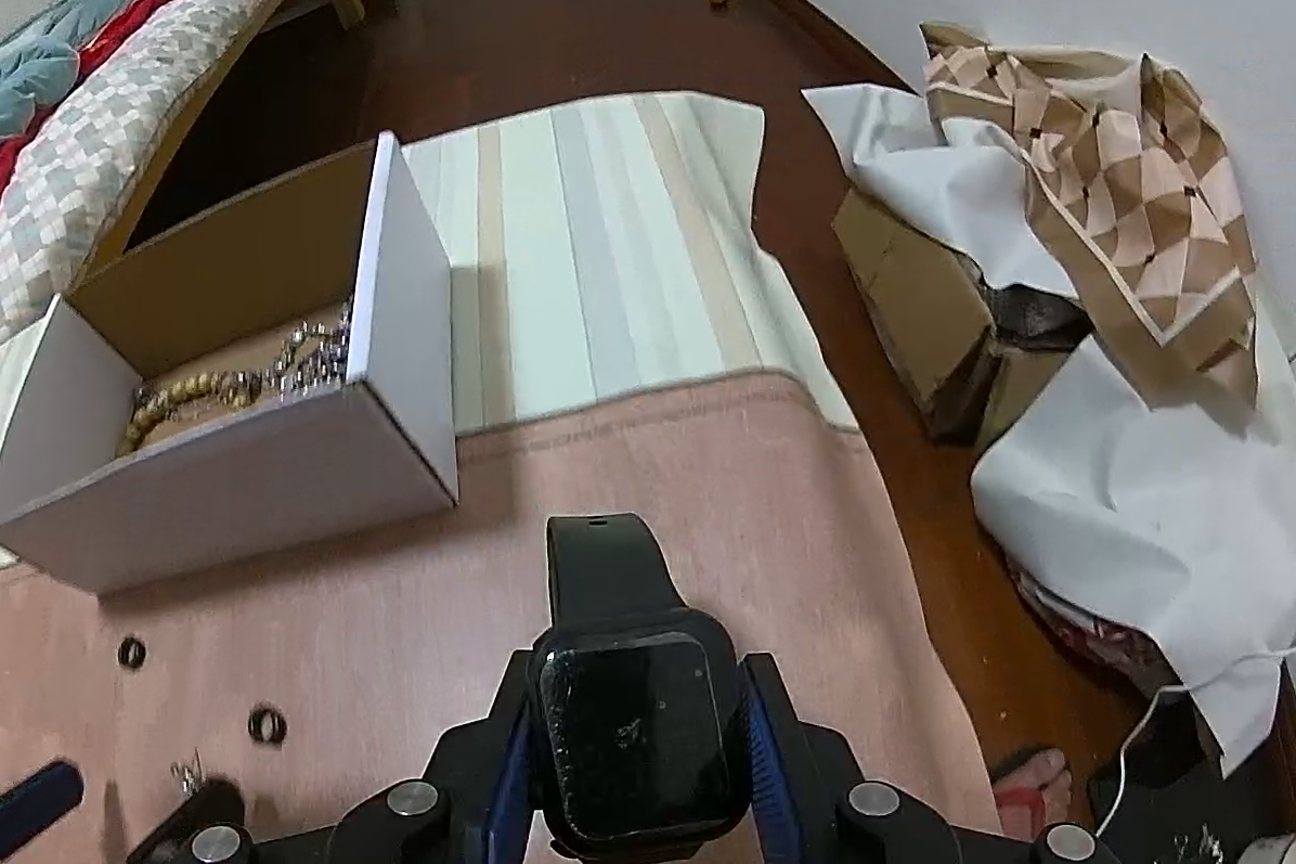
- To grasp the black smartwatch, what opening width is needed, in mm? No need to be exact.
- I'd put it at 33 mm.
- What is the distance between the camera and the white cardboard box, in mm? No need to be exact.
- The camera is 173 mm from the white cardboard box.
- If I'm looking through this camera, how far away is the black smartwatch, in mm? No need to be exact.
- About 99 mm.
